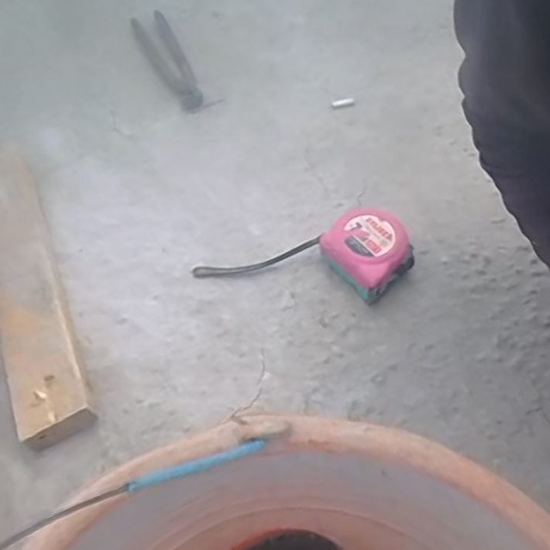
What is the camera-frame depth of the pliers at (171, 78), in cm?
83.5
